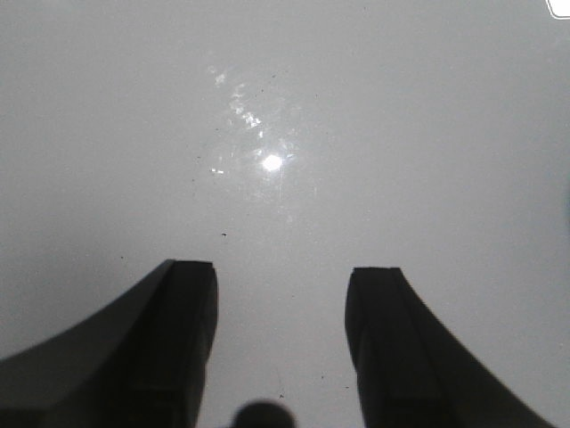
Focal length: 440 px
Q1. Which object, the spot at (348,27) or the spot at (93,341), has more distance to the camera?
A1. The spot at (348,27)

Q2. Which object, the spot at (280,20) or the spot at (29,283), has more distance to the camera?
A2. The spot at (280,20)

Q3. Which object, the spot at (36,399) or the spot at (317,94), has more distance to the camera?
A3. The spot at (317,94)

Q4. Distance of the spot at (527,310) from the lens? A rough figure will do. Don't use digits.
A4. Eleven inches

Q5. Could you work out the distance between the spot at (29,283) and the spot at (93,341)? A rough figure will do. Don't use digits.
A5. Eleven inches

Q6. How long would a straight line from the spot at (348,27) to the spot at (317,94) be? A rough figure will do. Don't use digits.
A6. Three inches

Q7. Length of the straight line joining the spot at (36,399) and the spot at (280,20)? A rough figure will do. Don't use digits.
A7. Sixteen inches

